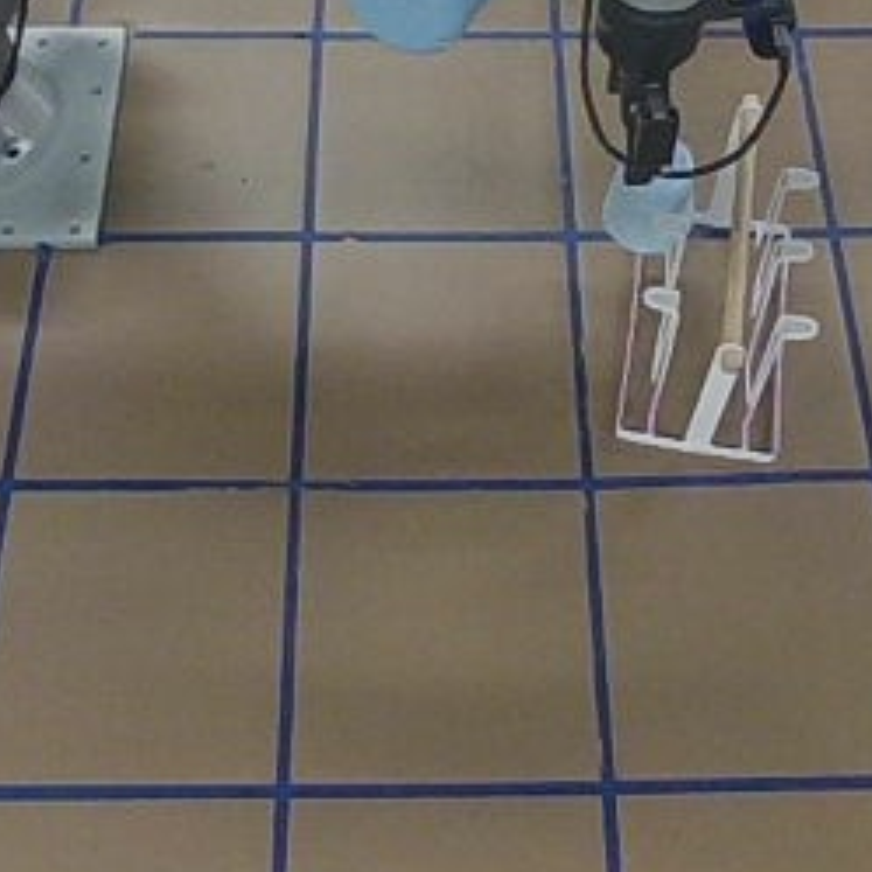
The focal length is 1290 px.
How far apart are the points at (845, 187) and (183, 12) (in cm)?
67.2
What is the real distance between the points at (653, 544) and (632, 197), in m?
0.278
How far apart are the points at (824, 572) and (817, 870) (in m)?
0.220
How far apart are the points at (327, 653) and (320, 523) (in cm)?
10.4
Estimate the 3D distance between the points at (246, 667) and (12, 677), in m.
0.178
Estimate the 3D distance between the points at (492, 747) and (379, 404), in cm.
29.4
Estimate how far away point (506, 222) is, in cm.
118.5
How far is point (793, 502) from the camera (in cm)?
105.0
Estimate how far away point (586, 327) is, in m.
1.135
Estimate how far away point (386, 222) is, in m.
1.187
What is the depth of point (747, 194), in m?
0.997
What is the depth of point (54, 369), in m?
1.117
